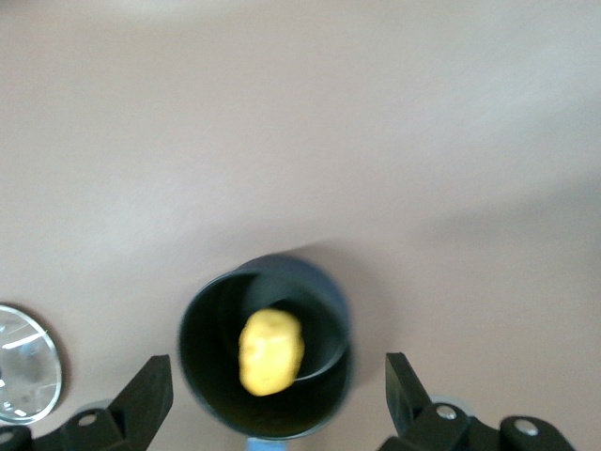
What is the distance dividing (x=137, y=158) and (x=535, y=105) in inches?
16.67

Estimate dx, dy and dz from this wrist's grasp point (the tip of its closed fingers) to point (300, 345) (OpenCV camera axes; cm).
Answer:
(0.8, 7.5, 24.9)

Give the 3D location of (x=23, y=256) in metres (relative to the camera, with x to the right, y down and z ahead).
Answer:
(-0.365, 0.039, 0.472)

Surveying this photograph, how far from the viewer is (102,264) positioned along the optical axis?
45.2 cm

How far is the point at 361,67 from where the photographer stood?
1.198ft

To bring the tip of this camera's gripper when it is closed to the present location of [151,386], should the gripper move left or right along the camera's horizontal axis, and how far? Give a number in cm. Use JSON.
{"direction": "left", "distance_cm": 4.3}

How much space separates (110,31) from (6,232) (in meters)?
0.292

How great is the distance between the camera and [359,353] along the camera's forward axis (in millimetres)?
413

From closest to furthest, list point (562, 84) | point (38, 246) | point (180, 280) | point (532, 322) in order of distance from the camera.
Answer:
point (562, 84), point (532, 322), point (180, 280), point (38, 246)

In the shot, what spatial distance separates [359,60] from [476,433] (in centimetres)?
34.8

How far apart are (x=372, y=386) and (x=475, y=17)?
398mm

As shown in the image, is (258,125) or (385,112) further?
(258,125)

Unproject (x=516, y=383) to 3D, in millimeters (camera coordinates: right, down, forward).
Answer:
(231, 169, 388)

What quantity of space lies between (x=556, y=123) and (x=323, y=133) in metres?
0.223

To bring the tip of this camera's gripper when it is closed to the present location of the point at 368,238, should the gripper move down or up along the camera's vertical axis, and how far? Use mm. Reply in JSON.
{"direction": "up", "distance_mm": 48}

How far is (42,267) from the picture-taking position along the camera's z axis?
1.538 feet

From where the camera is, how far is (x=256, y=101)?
0.389 metres

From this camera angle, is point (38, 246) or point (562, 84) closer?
point (562, 84)

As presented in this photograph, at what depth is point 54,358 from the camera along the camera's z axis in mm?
479

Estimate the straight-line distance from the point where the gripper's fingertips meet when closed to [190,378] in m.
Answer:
0.210

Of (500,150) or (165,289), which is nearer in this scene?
(500,150)

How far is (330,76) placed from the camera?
37.2 centimetres

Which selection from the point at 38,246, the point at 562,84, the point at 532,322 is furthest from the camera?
the point at 38,246

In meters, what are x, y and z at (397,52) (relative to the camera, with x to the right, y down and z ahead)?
(0.094, -0.173, 0.357)

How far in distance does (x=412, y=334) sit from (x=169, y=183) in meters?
0.323

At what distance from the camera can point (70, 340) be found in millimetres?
480

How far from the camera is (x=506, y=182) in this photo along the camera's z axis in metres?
0.358
